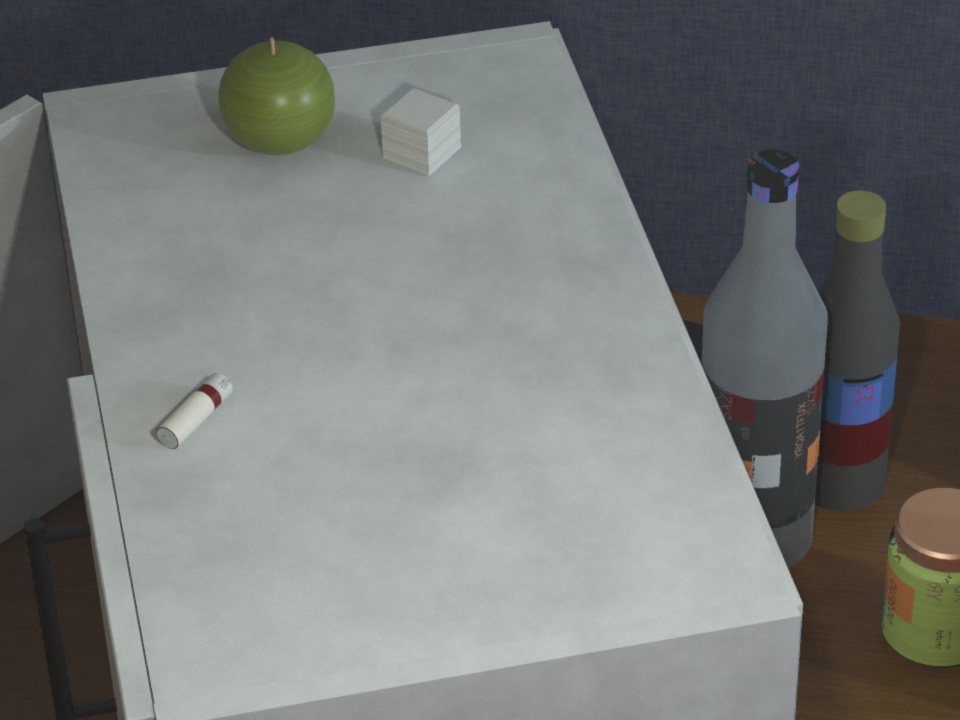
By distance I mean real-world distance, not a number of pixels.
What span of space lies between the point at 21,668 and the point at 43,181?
30.7cm

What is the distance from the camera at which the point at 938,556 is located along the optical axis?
1774mm

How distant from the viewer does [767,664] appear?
1.454 m

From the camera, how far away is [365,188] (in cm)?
170.7

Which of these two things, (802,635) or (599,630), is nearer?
(599,630)

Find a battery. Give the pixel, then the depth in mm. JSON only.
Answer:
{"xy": [194, 410], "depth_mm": 1543}

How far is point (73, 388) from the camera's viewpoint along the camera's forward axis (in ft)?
5.177

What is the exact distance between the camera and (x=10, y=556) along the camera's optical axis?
193.0cm

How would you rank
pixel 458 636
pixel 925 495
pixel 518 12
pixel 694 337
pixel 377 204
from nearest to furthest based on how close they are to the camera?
pixel 458 636 → pixel 377 204 → pixel 925 495 → pixel 694 337 → pixel 518 12

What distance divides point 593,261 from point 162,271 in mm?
241

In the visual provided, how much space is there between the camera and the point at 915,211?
243.7 centimetres

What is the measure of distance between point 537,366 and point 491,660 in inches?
8.60

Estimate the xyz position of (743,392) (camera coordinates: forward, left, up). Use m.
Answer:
(1.804, -0.161, -0.020)

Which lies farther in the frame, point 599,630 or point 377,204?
point 377,204

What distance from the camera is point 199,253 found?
5.460ft

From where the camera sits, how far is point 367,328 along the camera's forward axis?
1611 mm

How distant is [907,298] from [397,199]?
899mm

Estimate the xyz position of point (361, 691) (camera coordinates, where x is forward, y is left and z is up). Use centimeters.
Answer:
(140.5, 5.6, -15.8)
